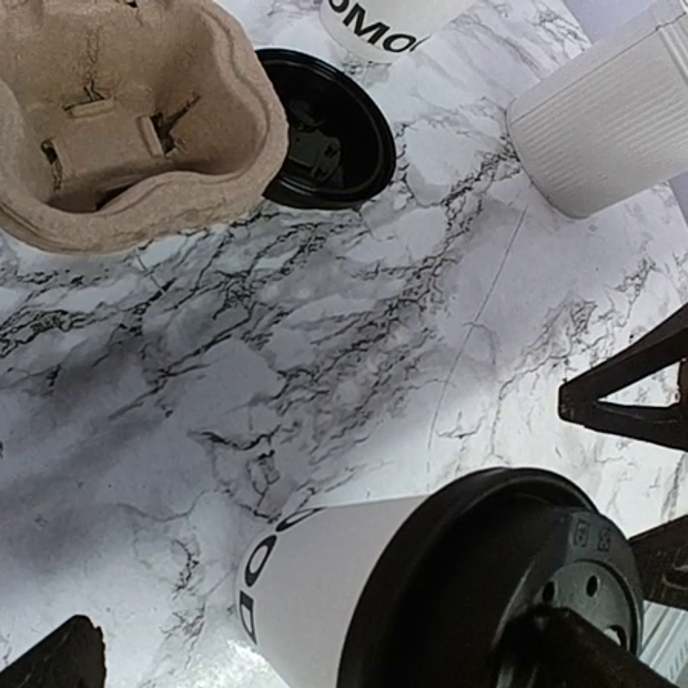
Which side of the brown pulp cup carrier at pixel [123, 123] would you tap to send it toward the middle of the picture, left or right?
left
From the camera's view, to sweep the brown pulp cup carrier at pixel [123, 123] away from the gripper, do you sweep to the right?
no
